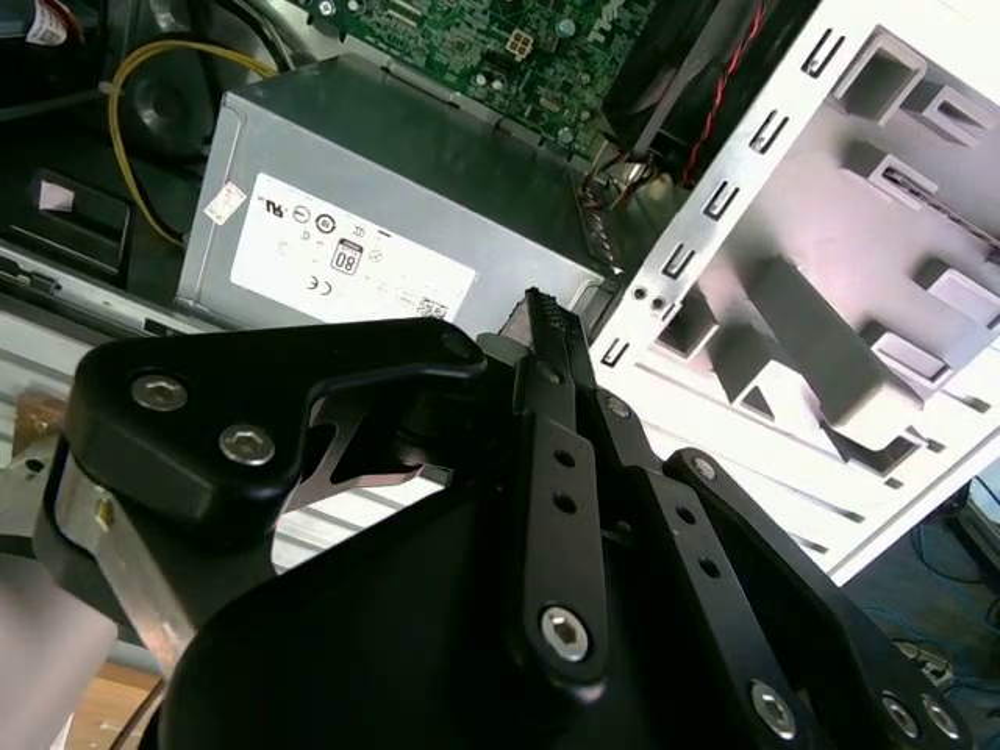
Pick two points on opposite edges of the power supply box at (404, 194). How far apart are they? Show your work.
Real size ≈ 14.8 cm
Edges: (202, 188), (574, 200)
Size in the image = √((574 - 202)² + (200 - 188)²) = 372 px
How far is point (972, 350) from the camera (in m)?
0.389
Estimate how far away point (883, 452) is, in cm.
40.4
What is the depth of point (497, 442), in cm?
11.2
